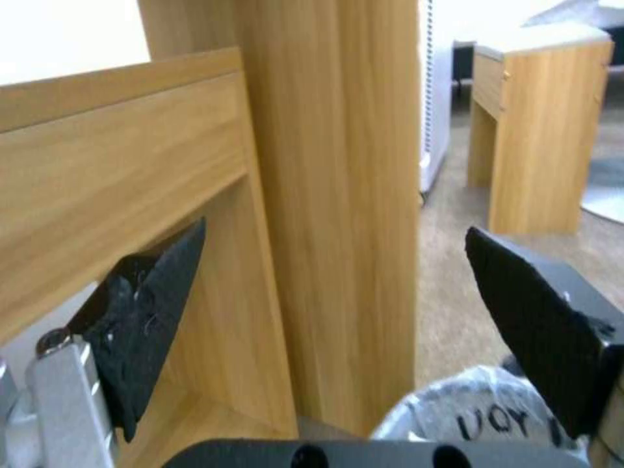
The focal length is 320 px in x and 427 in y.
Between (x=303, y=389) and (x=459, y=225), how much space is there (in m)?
0.723

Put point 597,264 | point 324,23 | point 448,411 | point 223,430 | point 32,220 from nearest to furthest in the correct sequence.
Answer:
point 32,220 < point 448,411 < point 324,23 < point 223,430 < point 597,264

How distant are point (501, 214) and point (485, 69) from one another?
0.345 m

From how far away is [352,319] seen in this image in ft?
1.526

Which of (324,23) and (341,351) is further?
(341,351)

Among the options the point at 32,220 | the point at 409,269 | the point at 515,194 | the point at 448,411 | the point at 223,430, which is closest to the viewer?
the point at 32,220

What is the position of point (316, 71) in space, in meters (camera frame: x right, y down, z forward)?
(0.007, -0.143, 0.367)

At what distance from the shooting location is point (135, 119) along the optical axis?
0.230 m

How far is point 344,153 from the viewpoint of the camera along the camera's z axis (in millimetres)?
387

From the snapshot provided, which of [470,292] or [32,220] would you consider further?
[470,292]

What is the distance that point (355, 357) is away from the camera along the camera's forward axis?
0.487 m

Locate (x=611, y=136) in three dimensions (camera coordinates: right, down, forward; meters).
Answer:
(1.247, -0.310, 1.297)

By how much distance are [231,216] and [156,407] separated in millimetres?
326

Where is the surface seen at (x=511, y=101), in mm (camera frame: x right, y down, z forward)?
(537, -269, 837)

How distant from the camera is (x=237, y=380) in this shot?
0.469 meters

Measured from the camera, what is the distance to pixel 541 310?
0.085 m

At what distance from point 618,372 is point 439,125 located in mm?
1298

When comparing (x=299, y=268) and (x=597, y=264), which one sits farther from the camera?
(x=597, y=264)

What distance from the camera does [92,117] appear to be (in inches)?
8.01

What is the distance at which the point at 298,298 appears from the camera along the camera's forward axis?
499 millimetres

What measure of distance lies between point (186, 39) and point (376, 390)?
1.554ft

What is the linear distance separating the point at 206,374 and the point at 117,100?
0.368 m

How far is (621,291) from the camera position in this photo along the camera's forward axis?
68.8 centimetres
